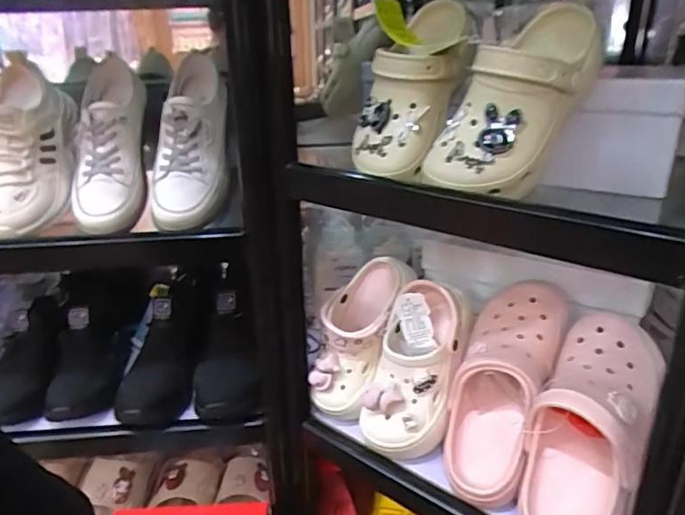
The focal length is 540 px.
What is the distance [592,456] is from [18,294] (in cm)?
94.6

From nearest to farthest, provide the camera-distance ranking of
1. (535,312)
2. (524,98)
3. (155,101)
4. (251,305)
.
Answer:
(524,98) → (535,312) → (251,305) → (155,101)

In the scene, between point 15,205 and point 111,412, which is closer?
point 15,205

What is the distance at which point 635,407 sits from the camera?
1.791 feet

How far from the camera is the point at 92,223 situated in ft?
2.09

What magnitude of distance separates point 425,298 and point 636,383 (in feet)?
0.84

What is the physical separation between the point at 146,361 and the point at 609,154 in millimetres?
652

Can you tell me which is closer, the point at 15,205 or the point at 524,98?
the point at 524,98

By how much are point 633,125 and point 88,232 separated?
2.012 ft

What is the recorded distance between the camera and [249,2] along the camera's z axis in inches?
23.14

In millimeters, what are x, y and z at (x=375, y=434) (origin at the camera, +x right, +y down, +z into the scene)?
(41, 219, 664)

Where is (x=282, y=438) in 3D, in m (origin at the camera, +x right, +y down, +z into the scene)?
(-0.085, 0.256, 0.756)

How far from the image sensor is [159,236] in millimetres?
629

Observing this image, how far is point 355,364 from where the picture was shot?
0.71m

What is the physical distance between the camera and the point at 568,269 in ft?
2.19

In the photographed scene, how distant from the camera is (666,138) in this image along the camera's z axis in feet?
1.81

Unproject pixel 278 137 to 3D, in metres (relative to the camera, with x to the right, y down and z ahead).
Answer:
(-0.069, -0.129, 0.574)

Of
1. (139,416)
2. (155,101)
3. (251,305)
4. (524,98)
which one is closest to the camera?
(524,98)

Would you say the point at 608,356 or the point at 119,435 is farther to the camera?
the point at 119,435

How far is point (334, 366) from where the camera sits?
0.71 metres

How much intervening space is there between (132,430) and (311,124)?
2.333 ft

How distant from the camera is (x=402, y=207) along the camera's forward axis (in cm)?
50.4

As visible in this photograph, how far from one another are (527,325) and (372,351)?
197 mm
